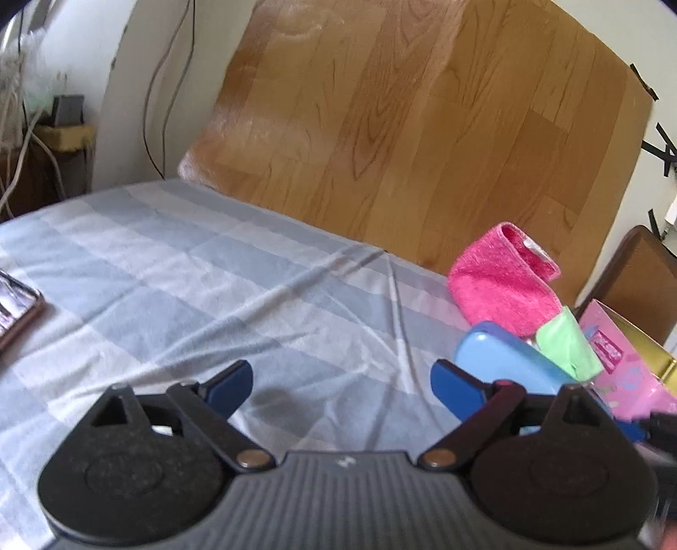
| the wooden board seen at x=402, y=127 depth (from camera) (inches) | 17 |
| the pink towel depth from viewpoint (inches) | 12 |
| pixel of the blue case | x=504, y=360 |
